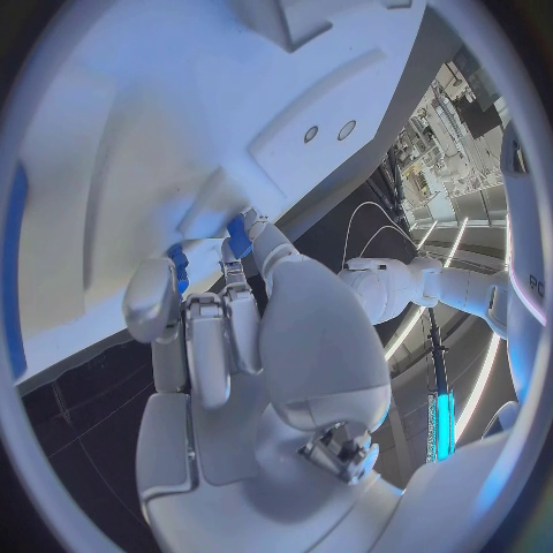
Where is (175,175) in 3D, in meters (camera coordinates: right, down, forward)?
(-0.048, -0.041, 0.064)

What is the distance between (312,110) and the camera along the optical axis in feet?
0.238

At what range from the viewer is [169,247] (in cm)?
10.8

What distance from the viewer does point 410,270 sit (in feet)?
0.868

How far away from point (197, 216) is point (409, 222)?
2.618 ft

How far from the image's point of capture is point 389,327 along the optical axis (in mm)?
1105

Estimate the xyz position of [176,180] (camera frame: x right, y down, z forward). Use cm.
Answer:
(-4.9, -4.0, 6.6)

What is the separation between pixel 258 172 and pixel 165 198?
0.068 m

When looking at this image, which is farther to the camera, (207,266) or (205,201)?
(207,266)

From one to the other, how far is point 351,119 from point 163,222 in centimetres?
16.2

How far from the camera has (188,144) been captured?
55 mm

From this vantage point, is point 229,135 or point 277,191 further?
point 277,191

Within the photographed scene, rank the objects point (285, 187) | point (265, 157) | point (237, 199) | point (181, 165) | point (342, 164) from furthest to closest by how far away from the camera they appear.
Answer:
point (342, 164) → point (285, 187) → point (237, 199) → point (265, 157) → point (181, 165)

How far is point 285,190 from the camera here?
0.151 meters

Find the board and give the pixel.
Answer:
[137,139]

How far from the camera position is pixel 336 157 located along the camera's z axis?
0.520 ft

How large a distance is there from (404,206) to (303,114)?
0.713 metres

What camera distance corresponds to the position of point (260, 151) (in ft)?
0.274
